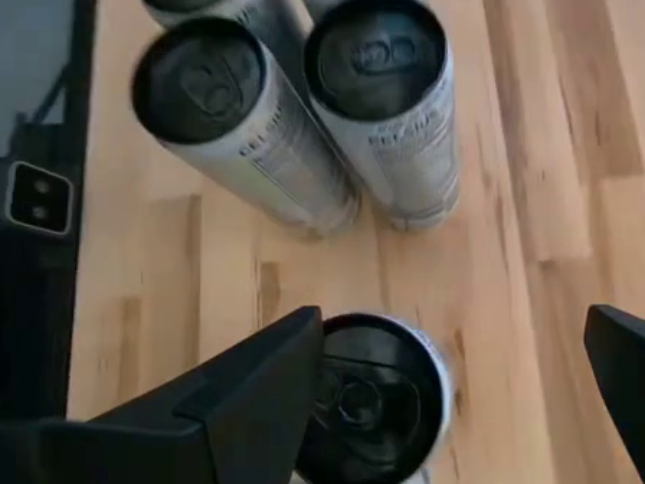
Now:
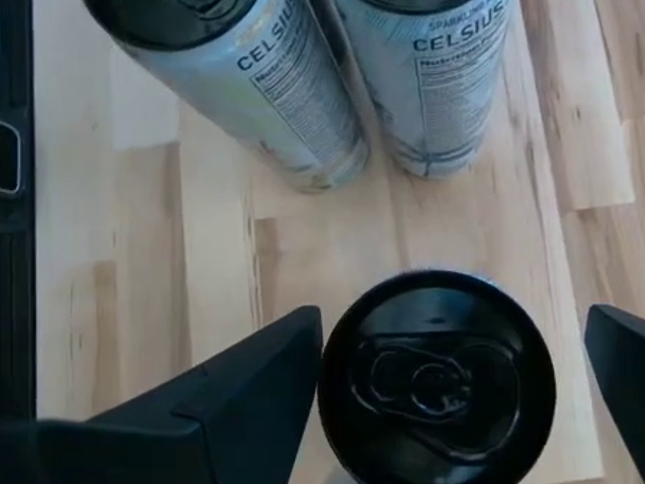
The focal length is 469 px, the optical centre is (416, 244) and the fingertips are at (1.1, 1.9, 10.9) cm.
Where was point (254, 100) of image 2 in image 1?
[254, 175]
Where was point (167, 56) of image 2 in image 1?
[188, 148]
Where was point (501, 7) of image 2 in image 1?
[437, 112]
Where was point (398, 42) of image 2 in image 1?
[358, 139]
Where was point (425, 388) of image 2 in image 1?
[348, 401]
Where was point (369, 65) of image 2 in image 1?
[343, 150]
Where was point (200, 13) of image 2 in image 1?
[214, 117]
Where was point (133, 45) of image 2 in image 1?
[164, 140]
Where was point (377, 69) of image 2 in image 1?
[349, 154]
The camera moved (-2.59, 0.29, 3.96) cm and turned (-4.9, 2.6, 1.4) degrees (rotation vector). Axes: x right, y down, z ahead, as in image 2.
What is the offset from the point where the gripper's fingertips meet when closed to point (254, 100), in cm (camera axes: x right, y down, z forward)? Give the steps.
In image 1: (254, 175)
Lens distortion: small
Corrected for the turn = (254, 175) rotated by (4.9, -2.6, -1.4) degrees = (225, 136)
Disparity in y = 136 − 100 = 36 px
Pixels from centre = 136 − 244 = -108 px
Depth = (focal length × move down − pixels from centre × move ahead) / disparity = (469 × 0.29 − (-108) × 3.96) / 36 = (136.01 − (-427.68)) / 36 = 563.69 / 36 = 15.7 cm
Right of the camera = (x − centre x) × depth / focal length = (254 − 416) × 15.7 / 469 = -5.4 cm
Down from the camera = (y − centre y) × depth / focal length = (100 − 244) × 15.7 / 469 = -4.8 cm
From the fingertips = (right, down, depth) − fingertips = (-5.4, -4.8, 15.7) − (1.1, 1.9, 10.9) = (-6.5, -6.7, 4.8) cm
Between the fingers? no
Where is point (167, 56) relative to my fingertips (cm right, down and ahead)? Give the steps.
In image 1: (188, 148)
Lens distortion: small
Corrected for the turn = (188, 148) rotated by (4.9, -2.6, -1.4) degrees = (153, 109)
Disparity in y = 109 − 56 = 53 px
Pixels from centre = 109 − 244 = -135 px
Depth = (focal length × move down − pixels from centre × move ahead) / disparity = (469 × 0.29 − (-135) × 3.96) / 53 = (136.01 − (-534.6)) / 53 = 670.61 / 53 = 12.7 cm
Right of the camera = (x − centre x) × depth / focal length = (167 − 416) × 12.7 / 469 = -6.7 cm
Down from the camera = (y − centre y) × depth / focal length = (56 − 244) × 12.7 / 469 = -5.1 cm
From the fingertips = (right, down, depth) − fingertips = (-6.7, -5.1, 12.7) − (1.1, 1.9, 10.9) = (-7.8, -7.0, 1.8) cm
Between the fingers? no
